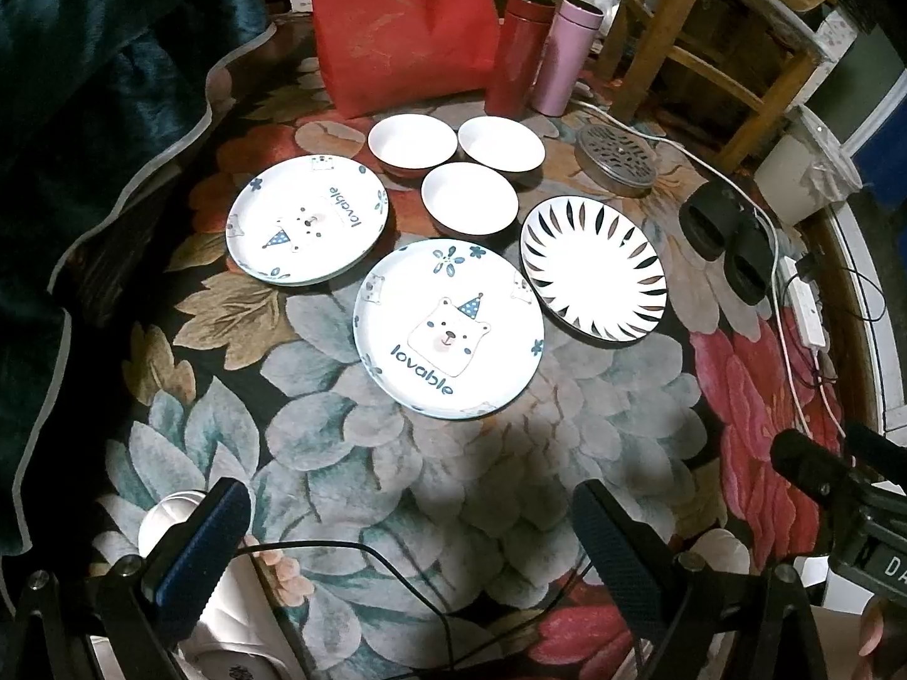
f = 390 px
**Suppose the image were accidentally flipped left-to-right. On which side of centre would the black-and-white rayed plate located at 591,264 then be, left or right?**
left

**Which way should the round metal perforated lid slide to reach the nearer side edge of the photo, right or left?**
right

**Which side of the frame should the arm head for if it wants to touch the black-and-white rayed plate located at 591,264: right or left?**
right

